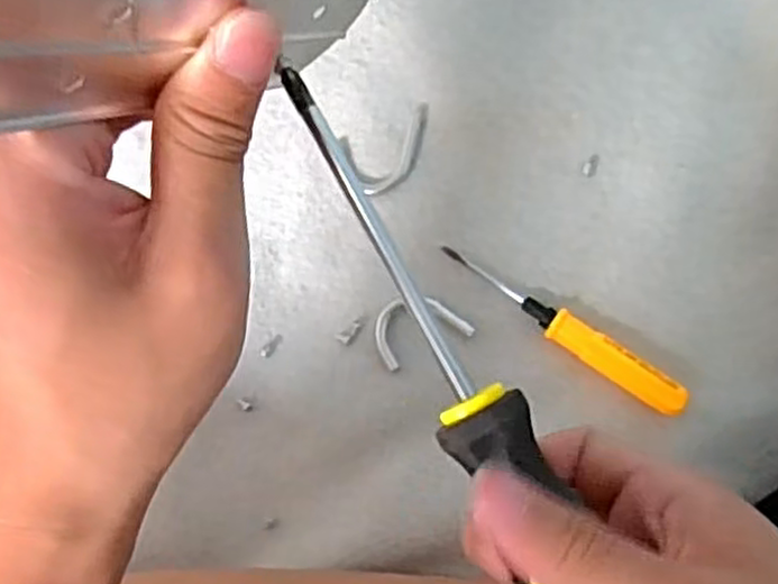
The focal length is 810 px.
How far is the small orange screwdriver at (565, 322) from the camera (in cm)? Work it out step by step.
Opposite edges: (444, 246), (684, 411)
True size across the view ≈ 13.2 cm
Apparent size = √((684 − 444)² + (411 − 246)²) = 291 px
Distance = focal length × true size ÷ apparent size = 810 × 13.2 ÷ 291 = 36.7 cm
